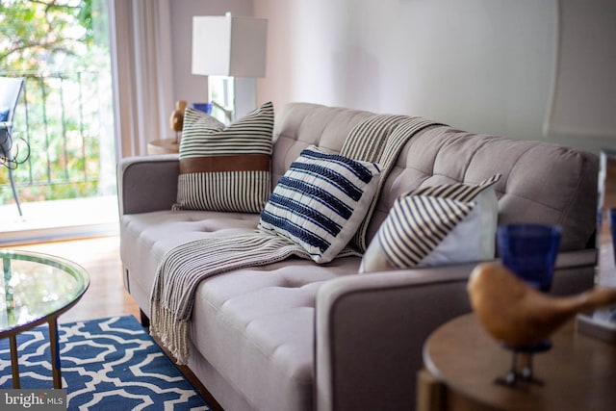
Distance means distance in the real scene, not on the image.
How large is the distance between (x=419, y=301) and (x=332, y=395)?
0.27 m

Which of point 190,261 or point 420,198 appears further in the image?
point 190,261

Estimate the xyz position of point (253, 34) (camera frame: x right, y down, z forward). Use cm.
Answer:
(-27, -84, 379)

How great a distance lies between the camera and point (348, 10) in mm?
3723

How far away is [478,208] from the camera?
179cm

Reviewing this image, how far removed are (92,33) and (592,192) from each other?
3.59 m

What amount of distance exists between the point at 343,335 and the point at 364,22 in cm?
230

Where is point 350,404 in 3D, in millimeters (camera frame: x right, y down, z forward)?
(91, 423, 1639)

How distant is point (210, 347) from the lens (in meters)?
2.22

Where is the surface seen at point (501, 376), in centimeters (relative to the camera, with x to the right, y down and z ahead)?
(30, 27, 121)

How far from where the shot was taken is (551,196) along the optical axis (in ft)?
6.28

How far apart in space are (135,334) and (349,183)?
4.02 feet

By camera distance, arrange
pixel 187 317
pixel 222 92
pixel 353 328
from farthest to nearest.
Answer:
pixel 222 92 > pixel 187 317 > pixel 353 328

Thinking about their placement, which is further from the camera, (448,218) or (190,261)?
(190,261)

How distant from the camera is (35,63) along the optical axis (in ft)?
15.4

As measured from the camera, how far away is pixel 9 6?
4.52 meters

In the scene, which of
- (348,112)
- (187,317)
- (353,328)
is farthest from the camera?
(348,112)

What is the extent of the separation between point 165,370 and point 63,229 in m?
2.29

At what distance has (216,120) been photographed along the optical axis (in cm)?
338

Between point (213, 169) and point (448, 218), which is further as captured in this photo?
point (213, 169)

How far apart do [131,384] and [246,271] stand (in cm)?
63

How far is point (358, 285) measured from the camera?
1.60 m

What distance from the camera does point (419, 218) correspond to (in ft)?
5.88
